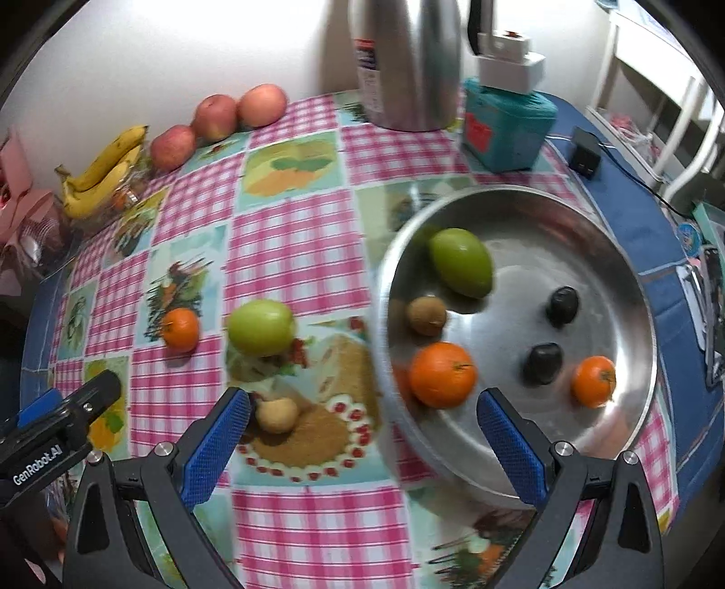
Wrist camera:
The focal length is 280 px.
Prompt: Which of the teal box at (508,131) and the point at (178,199) is at the front, depth-wise?
Response: teal box at (508,131)

Prompt: Which of the brown fuzzy fruit at (426,314) and the point at (258,127) is at the front, depth-wise?
Response: brown fuzzy fruit at (426,314)

Prompt: Which of the point at (342,223) and the point at (408,470) is at the front, depth-wise?
Response: point at (408,470)

Prompt: Which of the point at (353,138) and the point at (379,489) is at the front, depth-wise?
Response: point at (379,489)

Prompt: Which of the point at (200,436) and the green oval fruit at (462,262) is at the front, depth-wise?
Response: point at (200,436)

Prompt: dist the brown fuzzy fruit at (426,314) to the teal box at (508,131)? [mm]
Response: 190

